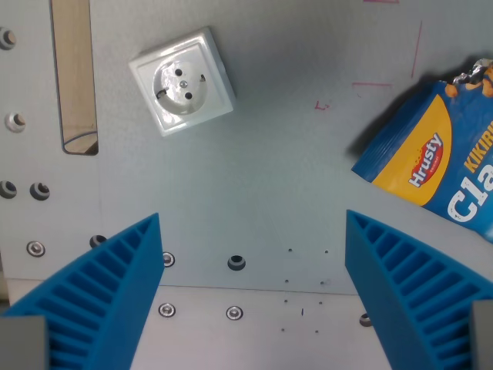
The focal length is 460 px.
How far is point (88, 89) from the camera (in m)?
0.348
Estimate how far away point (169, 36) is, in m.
0.333
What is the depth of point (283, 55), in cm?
34.0
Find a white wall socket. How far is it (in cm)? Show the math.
Location: (183, 84)
Edges: (145, 99), (224, 67)
Apparent span = sqrt((224 - 145)^2 + (99 - 67)^2) = 85 px
Physical span: about 5.9 cm
Depth = focal length * physical span / apparent span = 460 * 5.9 / 85 = 31.9 cm
